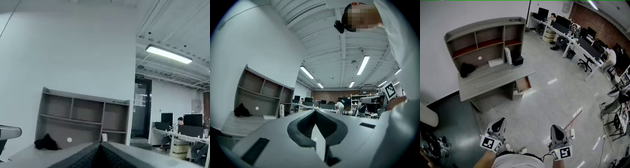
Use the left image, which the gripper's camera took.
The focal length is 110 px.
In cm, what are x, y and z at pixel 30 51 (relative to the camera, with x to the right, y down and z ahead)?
(-92.6, -41.1, 117.0)

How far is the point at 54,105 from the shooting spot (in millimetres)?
1063

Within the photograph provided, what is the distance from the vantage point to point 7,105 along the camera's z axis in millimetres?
971

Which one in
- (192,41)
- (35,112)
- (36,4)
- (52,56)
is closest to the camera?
(35,112)

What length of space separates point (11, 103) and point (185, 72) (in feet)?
14.95

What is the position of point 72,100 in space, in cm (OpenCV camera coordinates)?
(-30.3, 15.7, 98.3)

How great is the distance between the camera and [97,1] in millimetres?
1549

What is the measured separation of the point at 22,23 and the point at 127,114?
6.186 feet

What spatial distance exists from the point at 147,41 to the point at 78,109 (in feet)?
7.23

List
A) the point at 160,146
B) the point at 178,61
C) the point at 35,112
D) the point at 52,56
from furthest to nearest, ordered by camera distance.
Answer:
1. the point at 160,146
2. the point at 178,61
3. the point at 52,56
4. the point at 35,112

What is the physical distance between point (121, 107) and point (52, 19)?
1516mm

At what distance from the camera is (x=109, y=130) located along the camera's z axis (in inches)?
39.59

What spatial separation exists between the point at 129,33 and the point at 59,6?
117.1 cm

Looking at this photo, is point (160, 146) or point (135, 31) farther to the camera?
point (160, 146)

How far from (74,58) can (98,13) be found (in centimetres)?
82.0

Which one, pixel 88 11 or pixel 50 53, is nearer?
pixel 50 53

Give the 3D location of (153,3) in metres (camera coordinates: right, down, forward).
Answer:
(0.815, -1.349, 1.510)

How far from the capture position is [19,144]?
0.89 meters

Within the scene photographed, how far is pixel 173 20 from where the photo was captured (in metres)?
1.73

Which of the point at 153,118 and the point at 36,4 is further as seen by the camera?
the point at 153,118

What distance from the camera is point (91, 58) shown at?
4.145 feet

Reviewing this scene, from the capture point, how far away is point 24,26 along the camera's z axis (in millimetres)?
1248

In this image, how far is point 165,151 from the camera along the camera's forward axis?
3.22m
